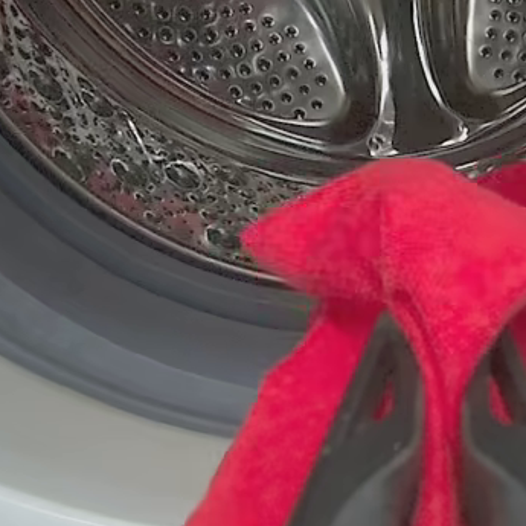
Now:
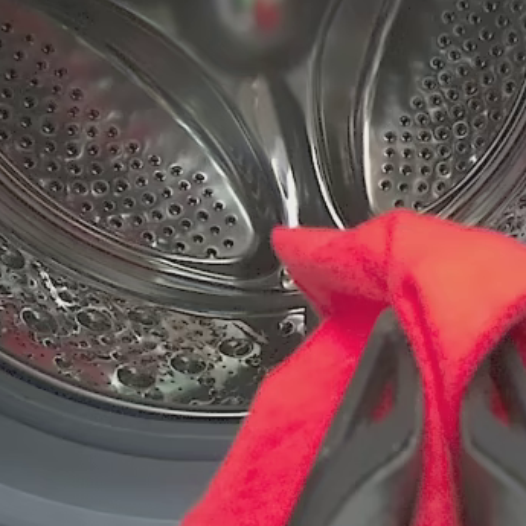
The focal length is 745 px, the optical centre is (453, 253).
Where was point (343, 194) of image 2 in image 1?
[441, 58]
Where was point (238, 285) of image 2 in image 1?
[325, 150]
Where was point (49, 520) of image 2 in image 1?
[157, 382]
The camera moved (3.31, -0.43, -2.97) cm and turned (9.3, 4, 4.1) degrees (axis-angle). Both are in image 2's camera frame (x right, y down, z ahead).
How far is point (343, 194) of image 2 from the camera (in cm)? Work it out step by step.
Match in image 1: (441, 58)
Lens distortion: small
Without the rotation = (441, 58) rotated by (-9.3, -4, -4.1) degrees = (381, 186)
Shift in x = 381 - 343 = 38 px
Pixels from centre = 381 - 453 = -72 px
Depth = (focal length * move right - pixels from centre * move ahead) / shift = (745 * 3.31 - (-72) * (-2.97)) / 38 = (2465.95 - 213.84) / 38 = 2252.11 / 38 = 59.3 cm
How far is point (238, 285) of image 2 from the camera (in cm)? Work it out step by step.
Match in image 1: (325, 150)
Lens distortion: small
Without the rotation = (325, 150) rotated by (-9.3, -4, -4.1) degrees = (269, 282)
Shift in x = 269 - 238 = 31 px
Pixels from centre = 269 - 453 = -184 px
Depth = (focal length * move right - pixels from centre * move ahead) / shift = (745 * 3.31 - (-184) * (-2.97)) / 31 = (2465.95 - 546.48) / 31 = 1919.47 / 31 = 61.9 cm
